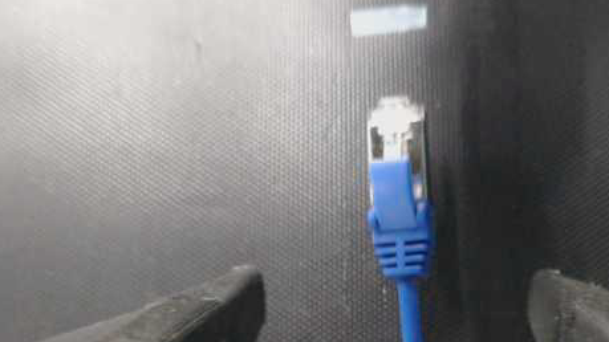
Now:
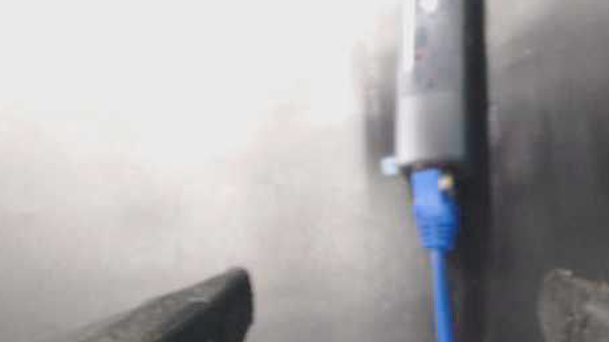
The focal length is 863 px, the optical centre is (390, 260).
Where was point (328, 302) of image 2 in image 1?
[277, 217]
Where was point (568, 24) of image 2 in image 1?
out of view
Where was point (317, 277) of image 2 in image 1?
[262, 177]
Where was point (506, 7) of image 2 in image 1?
out of view
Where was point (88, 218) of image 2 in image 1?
out of view
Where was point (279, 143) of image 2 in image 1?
out of view
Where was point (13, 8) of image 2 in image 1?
out of view
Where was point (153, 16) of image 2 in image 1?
out of view
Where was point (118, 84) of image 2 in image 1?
out of view
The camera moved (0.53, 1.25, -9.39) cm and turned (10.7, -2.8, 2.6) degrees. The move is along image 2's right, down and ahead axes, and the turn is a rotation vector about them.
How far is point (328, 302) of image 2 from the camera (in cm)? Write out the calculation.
Match in image 1: (277, 217)
Lens distortion: small
With the camera's turn undone = (277, 217) rotated by (-10.7, 2.8, -2.6) degrees = (321, 383)
Shift in y = 383 - 302 = 81 px
Pixels from centre = 383 - 260 = 123 px
Depth = (focal length · move down - pixels from centre · move ahead) / shift = (863 · 1.25 - 123 · (-9.39)) / 81 = (1078.75 - (-1154.97)) / 81 = 2233.72 / 81 = 27.6 cm
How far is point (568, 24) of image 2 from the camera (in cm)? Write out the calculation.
Match in image 1: out of view, so can't triangulate
Depth by eye ≈ 30.0 cm
